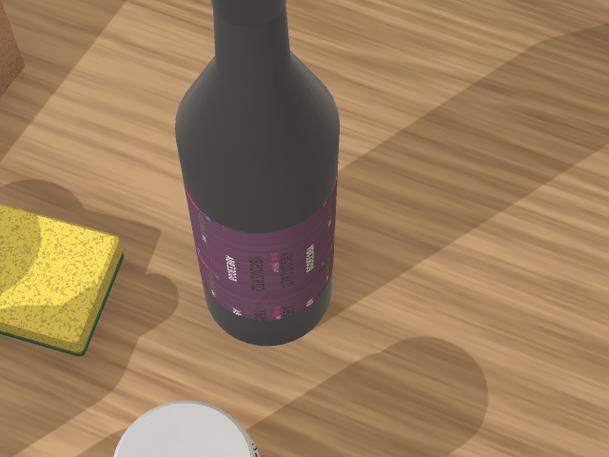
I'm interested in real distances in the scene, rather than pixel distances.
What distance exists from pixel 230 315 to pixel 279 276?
70 mm

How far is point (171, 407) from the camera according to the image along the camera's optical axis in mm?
573

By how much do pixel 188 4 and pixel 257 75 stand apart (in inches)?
13.32

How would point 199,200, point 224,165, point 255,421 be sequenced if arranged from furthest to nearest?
point 255,421
point 199,200
point 224,165

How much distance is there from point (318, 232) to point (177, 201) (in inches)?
6.75

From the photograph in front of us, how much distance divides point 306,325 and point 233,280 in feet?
0.28

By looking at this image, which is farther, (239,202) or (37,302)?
(37,302)

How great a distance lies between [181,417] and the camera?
0.57 metres

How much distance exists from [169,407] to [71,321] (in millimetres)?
148

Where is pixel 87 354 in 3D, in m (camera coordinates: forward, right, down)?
(0.720, -0.126, 0.073)

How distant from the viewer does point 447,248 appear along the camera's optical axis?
0.75 metres

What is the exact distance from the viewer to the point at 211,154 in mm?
547

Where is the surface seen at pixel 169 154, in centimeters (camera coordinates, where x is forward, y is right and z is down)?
(77.8, -8.4, -4.6)

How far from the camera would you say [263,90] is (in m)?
0.52

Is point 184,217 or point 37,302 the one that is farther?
point 184,217

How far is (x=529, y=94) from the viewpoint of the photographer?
31.39 inches

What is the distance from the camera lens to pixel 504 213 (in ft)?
2.49

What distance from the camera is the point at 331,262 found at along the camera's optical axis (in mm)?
682

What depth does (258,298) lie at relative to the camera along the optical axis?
2.159 ft

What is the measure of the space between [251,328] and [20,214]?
0.15m

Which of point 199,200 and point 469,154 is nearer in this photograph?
point 199,200

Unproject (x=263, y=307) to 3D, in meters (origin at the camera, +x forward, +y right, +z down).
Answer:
(0.670, -0.022, 0.043)

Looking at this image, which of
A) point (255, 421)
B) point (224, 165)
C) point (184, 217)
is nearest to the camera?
point (224, 165)
